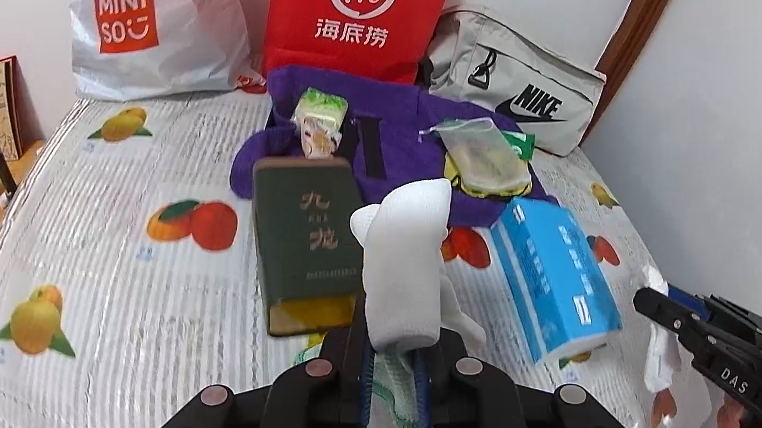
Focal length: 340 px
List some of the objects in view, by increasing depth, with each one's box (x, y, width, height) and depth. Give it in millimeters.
blue tissue pack: [491, 198, 131, 164], 248 mm
clear plastic pouch: [430, 117, 101, 78], 371 mm
green tissue packet: [501, 130, 34, 31], 399 mm
purple cloth: [230, 65, 289, 162], 438 mm
white Nike bag: [428, 6, 177, 150], 463 mm

